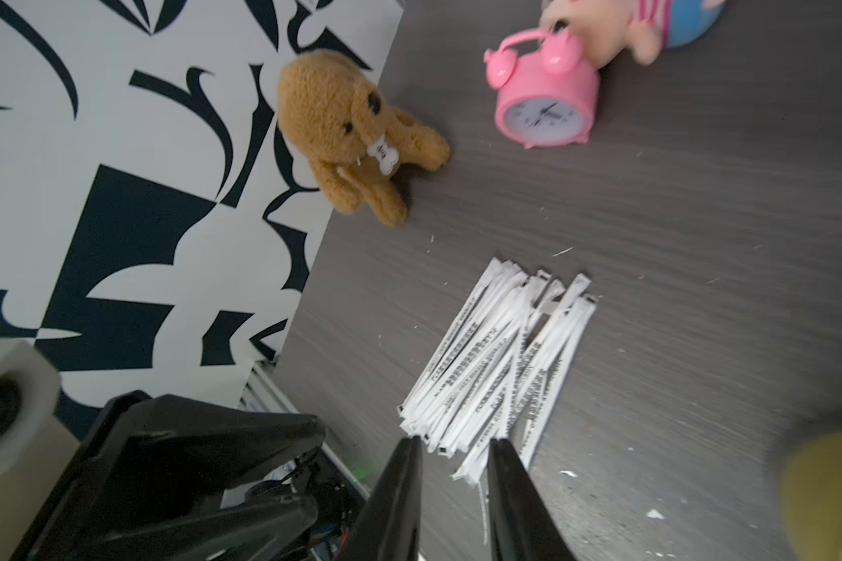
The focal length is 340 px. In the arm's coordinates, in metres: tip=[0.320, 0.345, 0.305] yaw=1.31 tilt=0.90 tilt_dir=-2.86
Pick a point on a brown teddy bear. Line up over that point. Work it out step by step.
Brown teddy bear: at (354, 136)
Going straight down, the gripper lands at: (462, 454)
Offset right in the image ≈ -0.227 m
Offset up in the image ≈ 0.252 m
Image right, in the arm's axes = (cos(yaw), sin(yaw)) = (cos(1.31), sin(1.31)) = (0.258, 0.966)
Image up, in the arm's axes = (-sin(yaw), cos(yaw)) = (-0.966, 0.258)
Move = offset right × image right + offset up × image up = -0.227 × (0.258, 0.966) + 0.252 × (-0.966, 0.258) = (-0.302, -0.154) m
New position = tip + move = (0.320, 0.345) + (-0.302, -0.154) = (0.018, 0.191) m
Length of the move = √((-0.302)² + (-0.154)²) = 0.339 m
Lined up before moving (within 0.02 m)? 0.339 ≥ 0.02, so no
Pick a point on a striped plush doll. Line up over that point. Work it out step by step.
Striped plush doll: at (641, 1)
Going straight down, the gripper lands at: (462, 454)
Offset right in the image ≈ 0.064 m
Offset up in the image ≈ 0.326 m
Image right, in the arm's axes = (cos(yaw), sin(yaw)) = (cos(1.31), sin(1.31)) = (0.258, 0.966)
Image up, in the arm's axes = (-sin(yaw), cos(yaw)) = (-0.966, 0.258)
Move = offset right × image right + offset up × image up = 0.064 × (0.258, 0.966) + 0.326 × (-0.966, 0.258) = (-0.298, 0.146) m
New position = tip + move = (0.320, 0.345) + (-0.298, 0.146) = (0.022, 0.491) m
Length of the move = √((-0.298)² + 0.146²) = 0.332 m
Lined up before moving (within 0.02 m)? 0.332 ≥ 0.02, so no
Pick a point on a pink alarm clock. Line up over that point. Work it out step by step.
Pink alarm clock: at (547, 83)
Going straight down, the gripper lands at: (462, 454)
Offset right in the image ≈ -0.022 m, ignoring height (the point only appears right of the landing spot because of the viewpoint)
Offset up in the image ≈ 0.259 m
Image right, in the arm's axes = (cos(yaw), sin(yaw)) = (cos(1.31), sin(1.31)) = (0.258, 0.966)
Image up, in the arm's axes = (-sin(yaw), cos(yaw)) = (-0.966, 0.258)
Move = offset right × image right + offset up × image up = -0.022 × (0.258, 0.966) + 0.259 × (-0.966, 0.258) = (-0.256, 0.046) m
New position = tip + move = (0.320, 0.345) + (-0.256, 0.046) = (0.064, 0.391) m
Length of the move = √((-0.256)² + 0.046²) = 0.260 m
Lined up before moving (within 0.02 m)? 0.260 ≥ 0.02, so no
